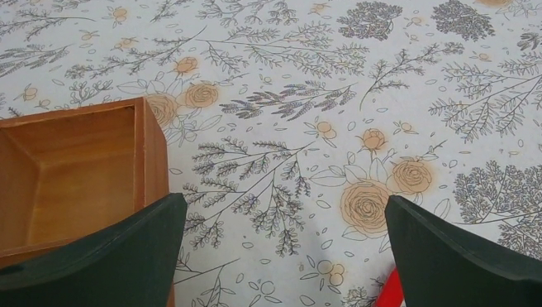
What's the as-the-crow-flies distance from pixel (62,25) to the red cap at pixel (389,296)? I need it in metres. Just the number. 0.372
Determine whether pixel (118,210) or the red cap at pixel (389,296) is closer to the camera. red cap at pixel (389,296)
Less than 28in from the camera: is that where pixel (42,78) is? yep
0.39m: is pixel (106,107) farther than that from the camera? nope
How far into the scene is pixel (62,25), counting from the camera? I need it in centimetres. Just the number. 35.3
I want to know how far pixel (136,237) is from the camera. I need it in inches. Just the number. 4.1
